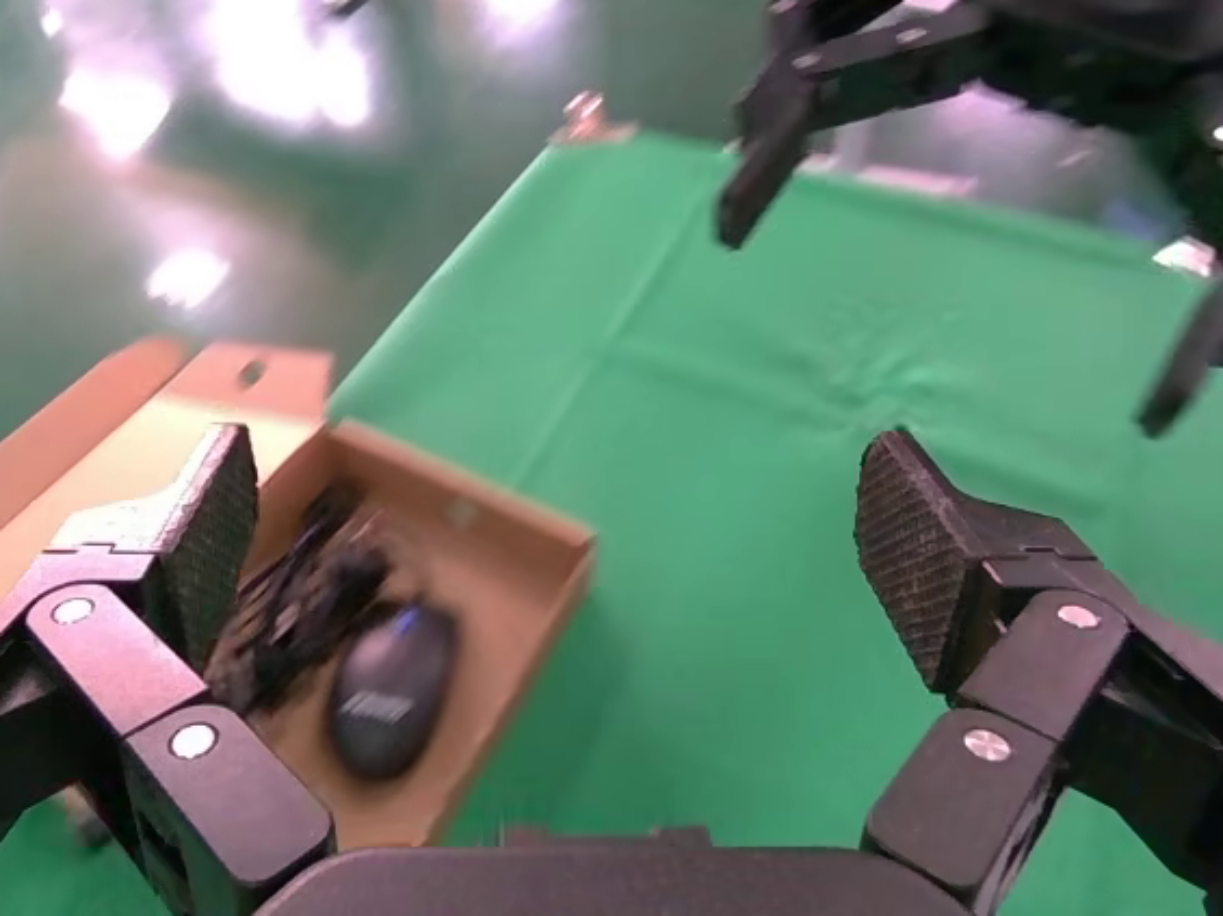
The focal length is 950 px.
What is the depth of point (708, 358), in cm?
69.1
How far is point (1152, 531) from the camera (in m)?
0.58
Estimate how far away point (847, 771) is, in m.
0.48
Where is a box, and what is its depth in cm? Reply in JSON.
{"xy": [533, 548], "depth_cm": 54.7}
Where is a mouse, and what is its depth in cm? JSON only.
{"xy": [390, 683], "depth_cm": 48.1}
